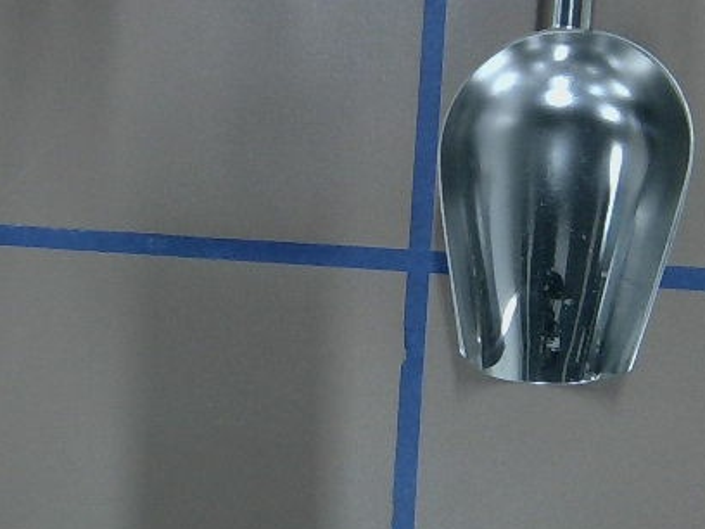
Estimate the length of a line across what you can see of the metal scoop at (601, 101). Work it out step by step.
Physical size ≈ 8.3 cm
Opposite edges: (474, 74), (690, 121)
Size in the image = sqrt((690 - 474)^2 + (121 - 74)^2) = 221 px
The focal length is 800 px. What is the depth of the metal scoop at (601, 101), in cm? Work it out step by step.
Depth = focal length * physical size / size in the image = 800 * 8.3 / 221 = 30.0 cm
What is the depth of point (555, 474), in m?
0.34
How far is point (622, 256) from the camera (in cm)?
31.2
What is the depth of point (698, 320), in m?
0.34
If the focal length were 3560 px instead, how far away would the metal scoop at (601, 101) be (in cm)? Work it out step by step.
Depth = focal length * physical size / size in the image = 3560 * 8.3 / 221 = 133.7 cm
